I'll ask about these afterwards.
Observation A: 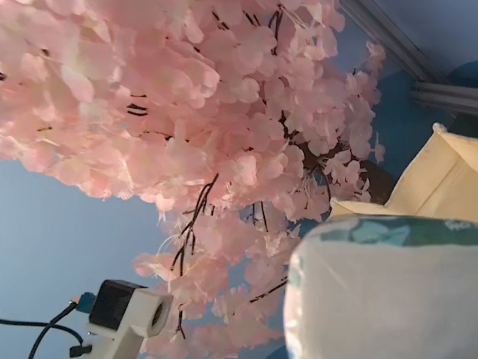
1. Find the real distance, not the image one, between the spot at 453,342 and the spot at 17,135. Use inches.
12.7
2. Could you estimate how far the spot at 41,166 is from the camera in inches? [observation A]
14.1
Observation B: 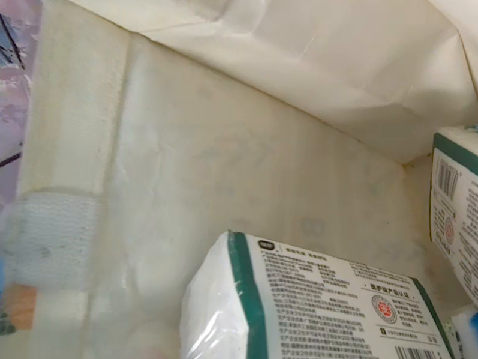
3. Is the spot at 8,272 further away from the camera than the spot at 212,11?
Yes
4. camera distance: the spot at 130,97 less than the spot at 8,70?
Yes
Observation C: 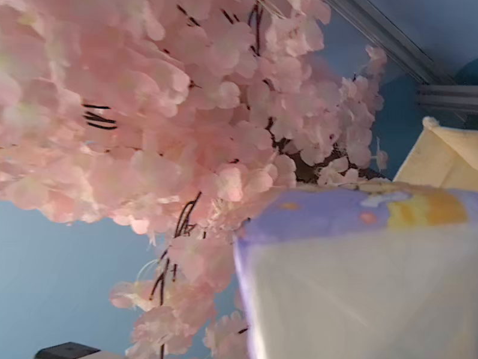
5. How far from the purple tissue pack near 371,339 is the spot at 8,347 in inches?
28.7
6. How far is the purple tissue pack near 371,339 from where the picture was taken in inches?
2.5
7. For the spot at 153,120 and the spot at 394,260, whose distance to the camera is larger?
spot at 153,120
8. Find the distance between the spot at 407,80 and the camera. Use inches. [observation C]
26.3
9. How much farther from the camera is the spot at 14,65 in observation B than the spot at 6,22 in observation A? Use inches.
1.8
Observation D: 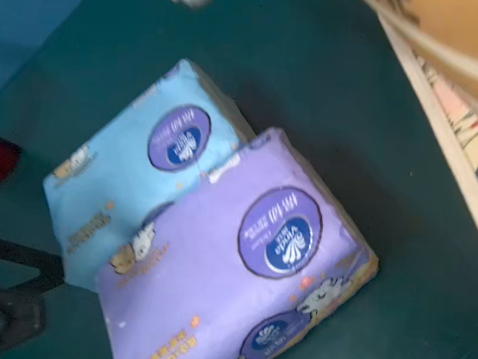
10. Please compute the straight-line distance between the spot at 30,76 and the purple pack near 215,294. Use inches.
19.3
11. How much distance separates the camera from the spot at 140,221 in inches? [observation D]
11.0
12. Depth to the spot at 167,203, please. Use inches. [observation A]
16.9
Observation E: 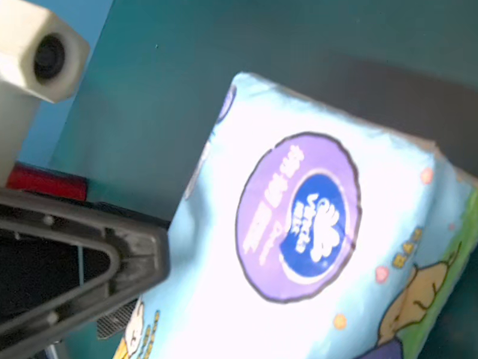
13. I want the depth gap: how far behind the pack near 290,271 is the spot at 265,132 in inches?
0.9
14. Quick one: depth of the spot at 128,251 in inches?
5.5
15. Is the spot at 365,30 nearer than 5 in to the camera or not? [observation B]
No
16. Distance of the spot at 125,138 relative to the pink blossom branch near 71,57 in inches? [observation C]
3.4
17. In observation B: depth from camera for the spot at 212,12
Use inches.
6.6
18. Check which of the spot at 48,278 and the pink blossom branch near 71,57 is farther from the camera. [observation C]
spot at 48,278
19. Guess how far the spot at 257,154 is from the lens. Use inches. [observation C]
16.1
